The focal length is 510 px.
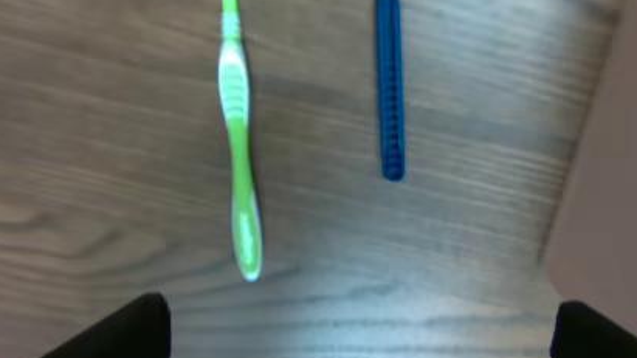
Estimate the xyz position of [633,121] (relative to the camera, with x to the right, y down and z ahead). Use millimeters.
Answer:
(123, -22, 184)

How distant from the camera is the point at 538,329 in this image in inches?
10.00

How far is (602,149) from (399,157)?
0.292ft

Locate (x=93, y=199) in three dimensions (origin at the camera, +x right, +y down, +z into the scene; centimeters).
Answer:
(-11.1, 0.9, 26.4)

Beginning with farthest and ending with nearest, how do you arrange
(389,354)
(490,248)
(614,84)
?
(389,354)
(490,248)
(614,84)

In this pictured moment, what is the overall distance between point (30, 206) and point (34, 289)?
0.045 metres

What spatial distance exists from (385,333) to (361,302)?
2.1 centimetres

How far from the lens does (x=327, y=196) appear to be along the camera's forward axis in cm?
24.9

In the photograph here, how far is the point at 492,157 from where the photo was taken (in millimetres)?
234

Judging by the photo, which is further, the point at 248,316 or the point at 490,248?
the point at 248,316

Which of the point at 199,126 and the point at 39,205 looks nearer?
the point at 199,126

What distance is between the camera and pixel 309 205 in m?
0.251

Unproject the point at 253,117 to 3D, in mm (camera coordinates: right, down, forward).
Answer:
(-30, -30, 243)

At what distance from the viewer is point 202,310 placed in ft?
0.897

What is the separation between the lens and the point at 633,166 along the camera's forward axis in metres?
0.180

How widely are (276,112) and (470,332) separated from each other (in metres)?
0.149

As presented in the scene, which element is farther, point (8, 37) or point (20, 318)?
point (20, 318)

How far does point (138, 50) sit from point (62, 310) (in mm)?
145

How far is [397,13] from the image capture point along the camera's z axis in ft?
0.719

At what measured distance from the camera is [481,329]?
25.8 cm

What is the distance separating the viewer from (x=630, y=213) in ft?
0.583

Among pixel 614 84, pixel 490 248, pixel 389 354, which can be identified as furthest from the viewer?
pixel 389 354

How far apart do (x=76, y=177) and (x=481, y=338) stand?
0.220 m
